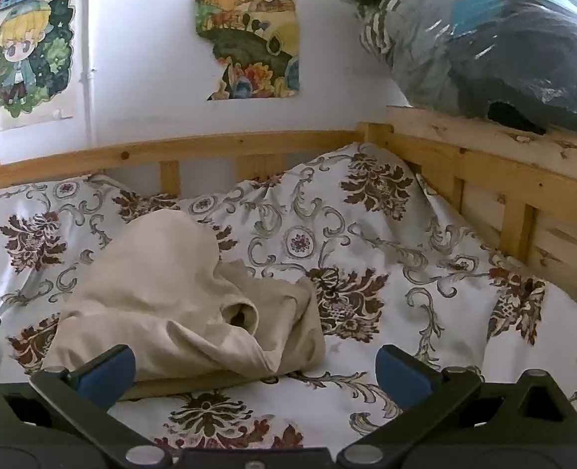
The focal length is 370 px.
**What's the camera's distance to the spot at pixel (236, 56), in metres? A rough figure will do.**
0.87

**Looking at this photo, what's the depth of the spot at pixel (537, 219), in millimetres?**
481

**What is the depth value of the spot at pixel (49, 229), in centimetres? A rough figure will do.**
65

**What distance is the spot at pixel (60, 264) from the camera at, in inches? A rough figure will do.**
24

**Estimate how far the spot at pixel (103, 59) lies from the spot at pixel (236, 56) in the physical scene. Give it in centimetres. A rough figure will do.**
34

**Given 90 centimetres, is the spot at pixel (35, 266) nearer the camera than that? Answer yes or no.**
Yes.

